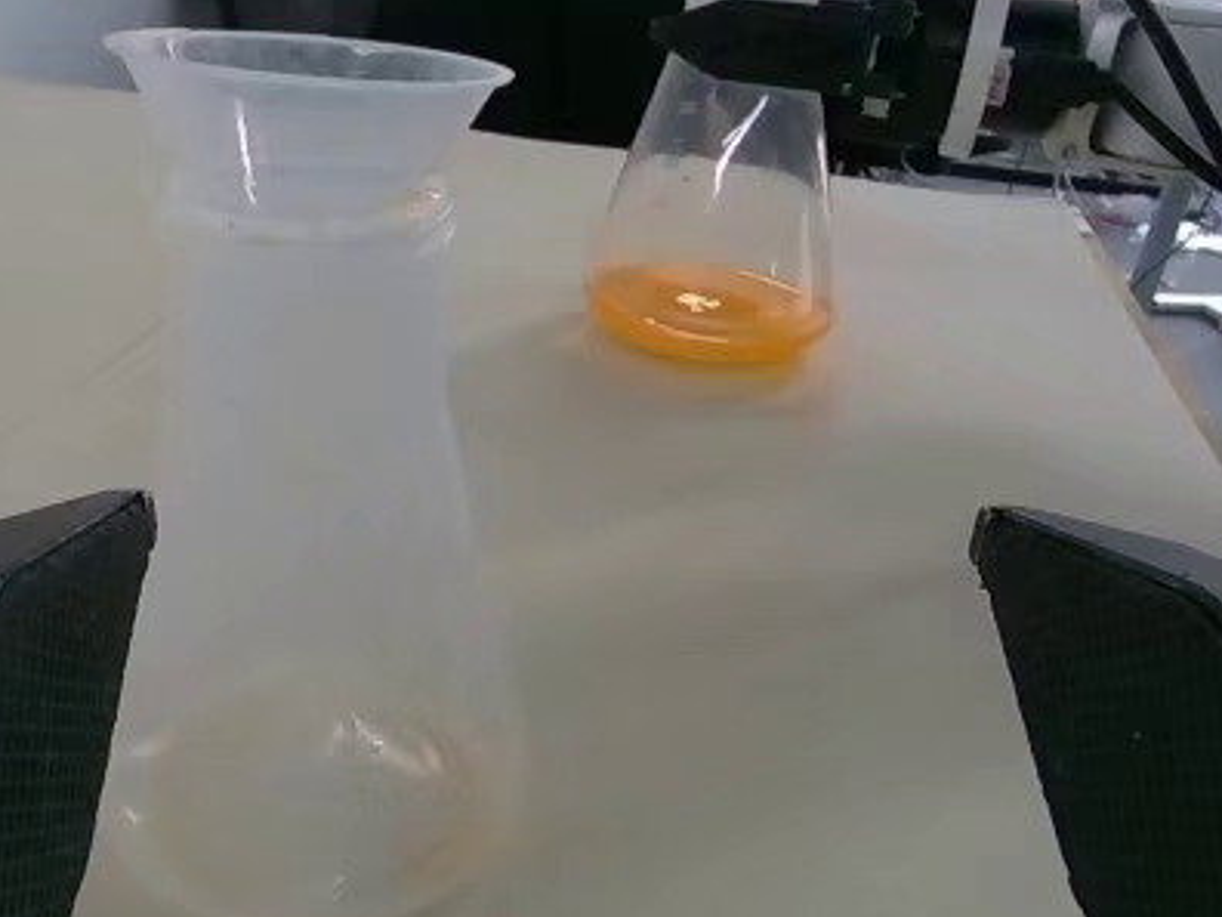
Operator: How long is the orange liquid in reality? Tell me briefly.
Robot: The length of the orange liquid is about 86 millimetres.
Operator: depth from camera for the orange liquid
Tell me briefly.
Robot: From where the picture was taken, the orange liquid is about 438 millimetres away.
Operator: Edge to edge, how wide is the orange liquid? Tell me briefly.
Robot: A gripper closing on the orange liquid needs an opening of about 35 millimetres.
